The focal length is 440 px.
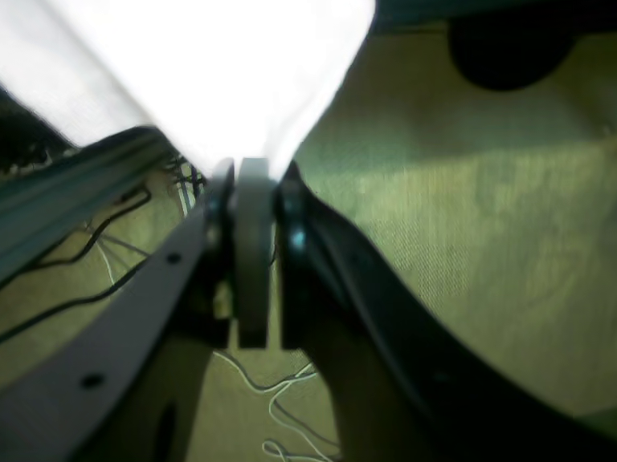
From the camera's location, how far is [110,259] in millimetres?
1027

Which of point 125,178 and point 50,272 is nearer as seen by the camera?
point 125,178

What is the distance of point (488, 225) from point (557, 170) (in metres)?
0.170

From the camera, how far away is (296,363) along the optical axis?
3.737 ft

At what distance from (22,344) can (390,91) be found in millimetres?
1123

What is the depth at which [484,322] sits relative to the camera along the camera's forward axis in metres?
1.085

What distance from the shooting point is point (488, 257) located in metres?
1.019

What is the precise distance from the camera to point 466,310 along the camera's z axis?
1071 mm

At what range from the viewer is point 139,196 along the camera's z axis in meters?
0.968

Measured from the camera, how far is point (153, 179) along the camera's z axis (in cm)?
95.3

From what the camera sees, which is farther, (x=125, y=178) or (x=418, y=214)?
(x=418, y=214)

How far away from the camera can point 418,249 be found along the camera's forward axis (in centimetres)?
101.3

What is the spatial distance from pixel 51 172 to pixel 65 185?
1.7 centimetres

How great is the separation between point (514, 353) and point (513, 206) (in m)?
0.382

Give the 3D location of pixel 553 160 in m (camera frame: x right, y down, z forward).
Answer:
(0.491, -0.144, 0.937)

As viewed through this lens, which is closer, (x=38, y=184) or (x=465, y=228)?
(x=38, y=184)

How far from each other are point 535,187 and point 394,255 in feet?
1.043

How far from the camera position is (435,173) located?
0.947 m

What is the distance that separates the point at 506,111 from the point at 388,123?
0.226m

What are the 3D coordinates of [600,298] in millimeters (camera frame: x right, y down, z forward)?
(654, 153, 1060)

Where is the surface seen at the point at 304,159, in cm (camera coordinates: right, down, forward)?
(-1.0, -15.2, 93.5)
